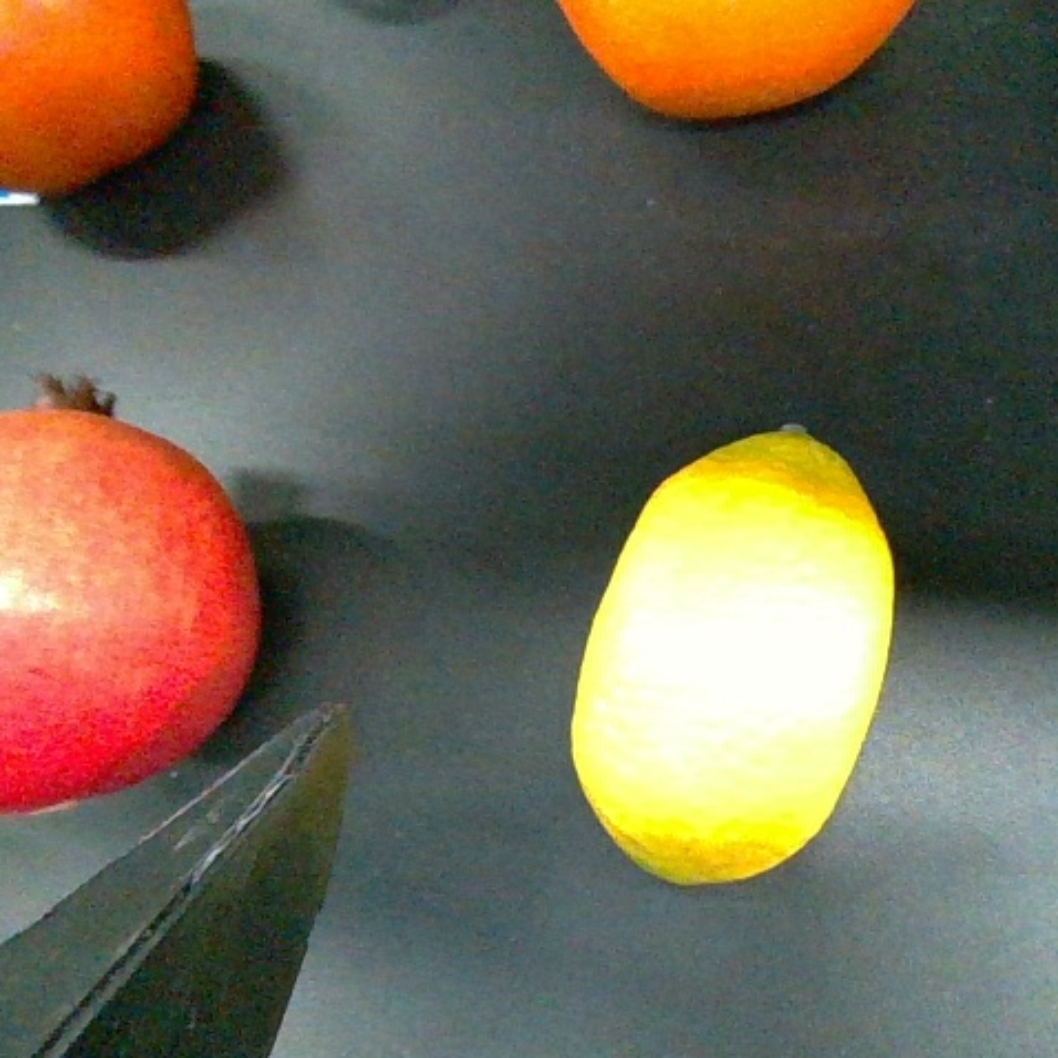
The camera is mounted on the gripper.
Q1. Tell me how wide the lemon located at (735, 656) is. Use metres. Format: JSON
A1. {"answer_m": 0.049}

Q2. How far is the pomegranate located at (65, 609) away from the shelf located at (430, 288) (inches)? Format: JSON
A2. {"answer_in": 5.1}

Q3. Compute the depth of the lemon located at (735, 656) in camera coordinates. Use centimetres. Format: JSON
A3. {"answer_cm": 13.4}

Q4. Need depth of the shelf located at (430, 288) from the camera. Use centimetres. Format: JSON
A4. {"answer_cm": 24.0}

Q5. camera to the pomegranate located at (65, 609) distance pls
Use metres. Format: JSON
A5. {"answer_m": 0.147}

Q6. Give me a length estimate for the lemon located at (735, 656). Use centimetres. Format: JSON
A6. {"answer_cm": 8.2}

